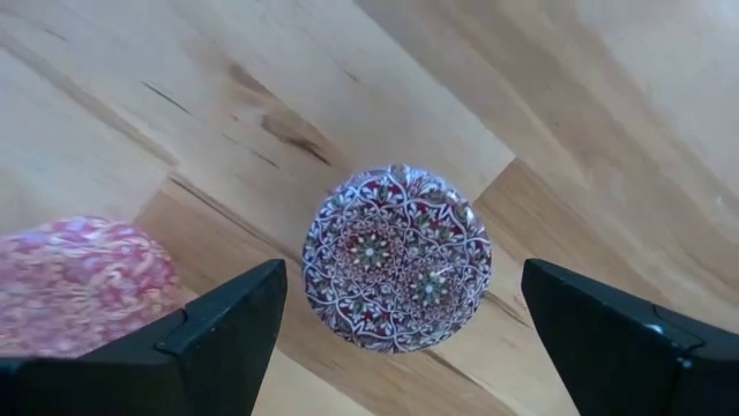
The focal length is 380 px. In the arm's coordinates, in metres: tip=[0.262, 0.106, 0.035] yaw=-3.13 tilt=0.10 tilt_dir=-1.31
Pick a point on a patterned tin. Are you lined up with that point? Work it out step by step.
Patterned tin: pixel (395, 257)
Where the gripper would land: (411, 261)
Offset right in the image ~ -0.005 m
Offset up in the image ~ 0.001 m
Image right, in the arm's axes = (cos(yaw), sin(yaw)) = (cos(-3.13), sin(-3.13)) = (-1.000, -0.012)
Image up, in the arm's axes = (-sin(yaw), cos(yaw)) = (0.012, -1.000)
Move = offset right * image right + offset up * image up = -0.005 * (-1.000, -0.012) + 0.001 * (0.012, -1.000) = (0.005, -0.001) m
Target = tip + move = (0.262, 0.106) + (0.005, -0.001) = (0.267, 0.105) m
Distance to move = sqrt(0.005**2 + (-0.001)**2) = 0.005 m
Lined up (within 0.02 m)? 0.005 < 0.02, so yes
